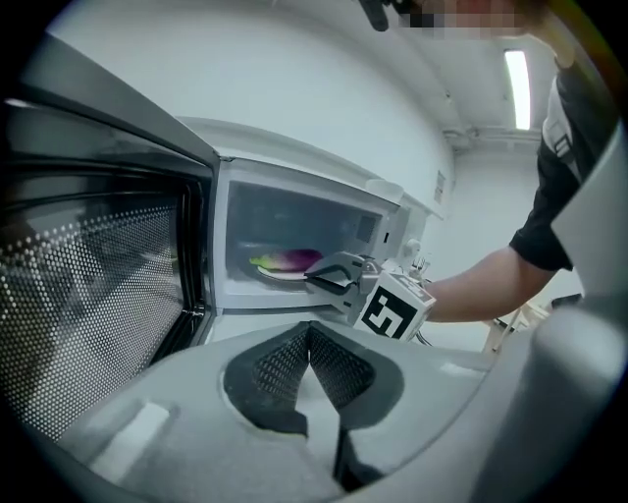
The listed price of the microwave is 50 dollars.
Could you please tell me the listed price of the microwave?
50 dollars
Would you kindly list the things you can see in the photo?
An open microwave, a purple and green item on a white plate, two grippers, a black and white marker, a person and a ceiling light.
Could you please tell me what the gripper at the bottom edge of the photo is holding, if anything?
The gripper at the bottom edge doesn't appear to be holding anything.
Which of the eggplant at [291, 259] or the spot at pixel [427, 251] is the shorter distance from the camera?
The eggplant at [291, 259].
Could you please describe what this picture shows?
A wide-angle view from a gripper-mounted camera shows an open microwave with a purple and green item on a white plate inside, while a person in a dark short-sleeved top reaches in from the right with a second gripper.
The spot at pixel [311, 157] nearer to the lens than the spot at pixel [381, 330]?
No.
